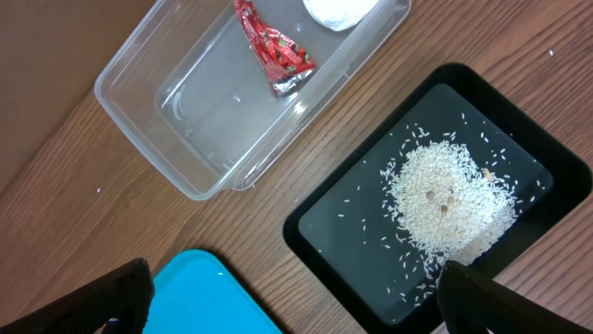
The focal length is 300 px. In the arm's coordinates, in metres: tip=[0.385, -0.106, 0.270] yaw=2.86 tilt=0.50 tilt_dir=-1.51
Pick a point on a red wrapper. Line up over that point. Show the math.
Red wrapper: at (287, 61)
Going straight down, the gripper lands at: (335, 203)
Gap right in the picture ~ -0.056 m
Gap up in the picture ~ 0.171 m
Picture right, in the arm's axes = (cos(yaw), sin(yaw)) = (cos(2.86), sin(2.86)) = (-0.961, 0.278)
Picture up, in the arm's axes = (-sin(yaw), cos(yaw)) = (-0.278, -0.961)
Move = gap right * picture right + gap up * picture up = -0.056 * (-0.961, 0.278) + 0.171 * (-0.278, -0.961) = (0.006, -0.180) m
Goal = tip + move = (0.385, -0.106) + (0.006, -0.180) = (0.391, -0.286) m
Length of the move = sqrt(0.006**2 + (-0.180)**2) = 0.180 m
Lined up already (within 0.02 m)? 0.180 >= 0.02, so no
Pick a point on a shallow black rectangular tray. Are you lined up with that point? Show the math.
Shallow black rectangular tray: at (569, 171)
Going straight down, the gripper lands at: (335, 203)
Gap right in the picture ~ 0.245 m
Gap up in the picture ~ 0.039 m
Picture right, in the arm's axes = (cos(yaw), sin(yaw)) = (cos(2.86), sin(2.86)) = (-0.961, 0.278)
Picture up, in the arm's axes = (-sin(yaw), cos(yaw)) = (-0.278, -0.961)
Move = gap right * picture right + gap up * picture up = 0.245 * (-0.961, 0.278) + 0.039 * (-0.278, -0.961) = (-0.246, 0.031) m
Goal = tip + move = (0.385, -0.106) + (-0.246, 0.031) = (0.139, -0.075) m
Length of the move = sqrt((-0.246)**2 + 0.031**2) = 0.248 m
Lined up (within 0.02 m)? 0.248 >= 0.02, so no
